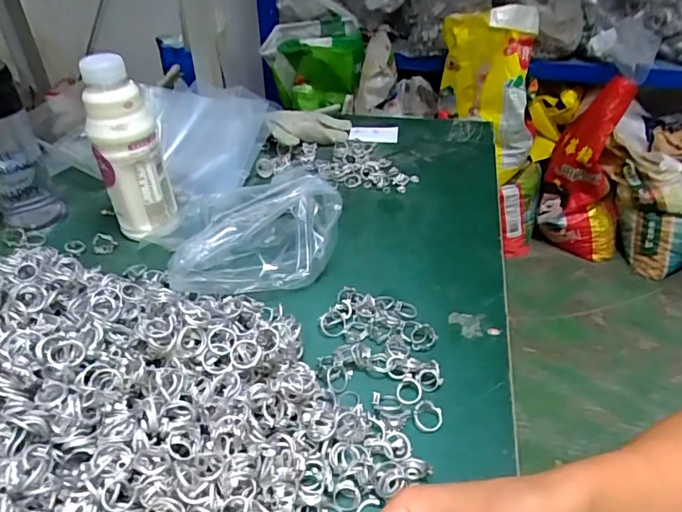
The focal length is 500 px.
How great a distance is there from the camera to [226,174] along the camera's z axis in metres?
0.673

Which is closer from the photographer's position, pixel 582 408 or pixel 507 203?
pixel 582 408

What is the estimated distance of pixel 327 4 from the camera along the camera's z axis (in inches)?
67.30

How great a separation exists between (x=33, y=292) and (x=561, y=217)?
5.451 ft

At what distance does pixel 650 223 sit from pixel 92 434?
69.61 inches

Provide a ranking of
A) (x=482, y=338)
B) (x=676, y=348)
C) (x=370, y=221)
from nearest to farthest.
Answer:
1. (x=482, y=338)
2. (x=370, y=221)
3. (x=676, y=348)

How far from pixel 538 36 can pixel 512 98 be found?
0.224 metres

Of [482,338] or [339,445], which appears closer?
[339,445]

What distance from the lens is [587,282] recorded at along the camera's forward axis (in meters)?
1.681

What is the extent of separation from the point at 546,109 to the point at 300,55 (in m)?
0.869

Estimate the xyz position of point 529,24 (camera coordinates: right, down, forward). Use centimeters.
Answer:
(55.5, -68.1, 147.2)

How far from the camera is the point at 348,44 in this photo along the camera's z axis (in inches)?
65.99

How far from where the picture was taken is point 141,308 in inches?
15.00

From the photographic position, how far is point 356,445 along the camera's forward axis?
0.360 meters

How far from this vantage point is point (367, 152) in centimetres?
73.5

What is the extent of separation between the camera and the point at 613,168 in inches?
63.57

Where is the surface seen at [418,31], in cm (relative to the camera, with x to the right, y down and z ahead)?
(26.8, -77.3, 172.0)

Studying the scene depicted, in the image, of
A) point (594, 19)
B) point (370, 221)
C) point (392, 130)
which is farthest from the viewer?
point (594, 19)

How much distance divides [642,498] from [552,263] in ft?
5.189

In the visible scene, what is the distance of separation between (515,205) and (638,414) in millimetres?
751

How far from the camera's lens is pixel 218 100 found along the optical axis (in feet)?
2.312

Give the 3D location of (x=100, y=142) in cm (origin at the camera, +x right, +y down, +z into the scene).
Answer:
(-23.9, -11.3, 49.7)

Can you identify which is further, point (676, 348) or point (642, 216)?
point (642, 216)
